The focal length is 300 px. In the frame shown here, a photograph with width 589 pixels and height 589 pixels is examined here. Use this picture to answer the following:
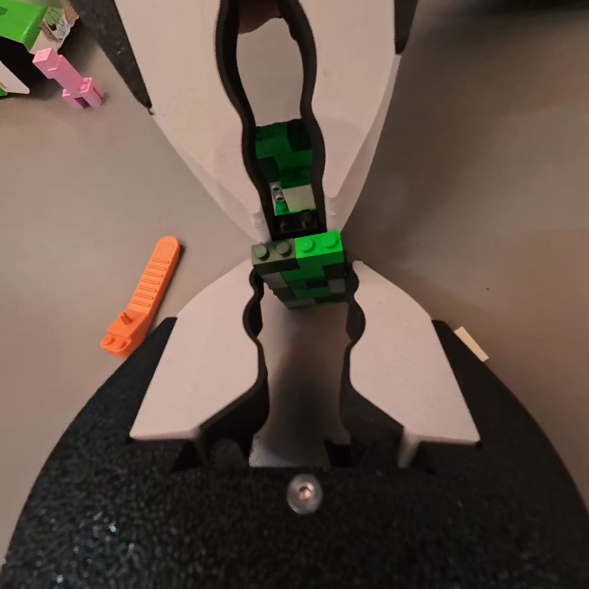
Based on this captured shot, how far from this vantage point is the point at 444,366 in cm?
7.7

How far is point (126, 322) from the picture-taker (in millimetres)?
164

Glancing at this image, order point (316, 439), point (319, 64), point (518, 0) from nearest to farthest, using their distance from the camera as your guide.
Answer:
point (319, 64), point (316, 439), point (518, 0)

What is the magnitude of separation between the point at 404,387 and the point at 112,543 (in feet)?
0.200

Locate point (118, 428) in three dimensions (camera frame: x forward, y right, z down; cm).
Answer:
(6.5, -3.7, 2.8)

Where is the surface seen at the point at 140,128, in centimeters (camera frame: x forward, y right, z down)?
(23.0, -11.8, -12.8)

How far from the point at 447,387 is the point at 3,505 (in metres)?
0.218

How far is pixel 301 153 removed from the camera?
0.128m

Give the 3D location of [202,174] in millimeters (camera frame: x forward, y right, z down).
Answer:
(94, -29, -38)

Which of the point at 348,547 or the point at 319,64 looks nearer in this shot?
the point at 348,547

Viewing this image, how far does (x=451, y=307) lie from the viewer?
5.59 inches

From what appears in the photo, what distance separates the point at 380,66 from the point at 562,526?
0.343 ft

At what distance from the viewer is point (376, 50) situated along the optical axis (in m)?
0.075

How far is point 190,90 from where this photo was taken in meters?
0.080

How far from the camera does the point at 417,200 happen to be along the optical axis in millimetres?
163

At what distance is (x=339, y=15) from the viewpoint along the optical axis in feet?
0.235

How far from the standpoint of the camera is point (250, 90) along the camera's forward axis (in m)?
0.219

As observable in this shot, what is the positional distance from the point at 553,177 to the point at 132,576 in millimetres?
216

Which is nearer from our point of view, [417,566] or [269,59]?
[417,566]

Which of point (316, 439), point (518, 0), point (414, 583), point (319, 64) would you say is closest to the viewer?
point (414, 583)

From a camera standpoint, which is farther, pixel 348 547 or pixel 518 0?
pixel 518 0

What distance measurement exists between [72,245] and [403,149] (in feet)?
0.734

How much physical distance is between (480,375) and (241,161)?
88 millimetres
